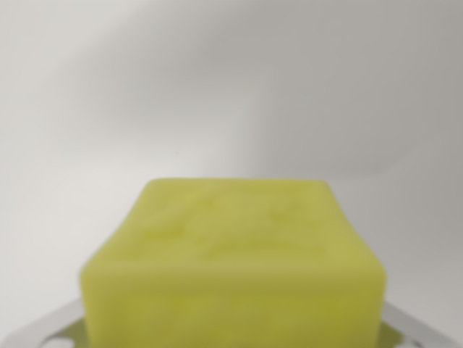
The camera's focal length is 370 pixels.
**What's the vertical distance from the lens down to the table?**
Approximately 6.6 inches

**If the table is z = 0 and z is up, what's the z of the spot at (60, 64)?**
Approximately 0.0 inches

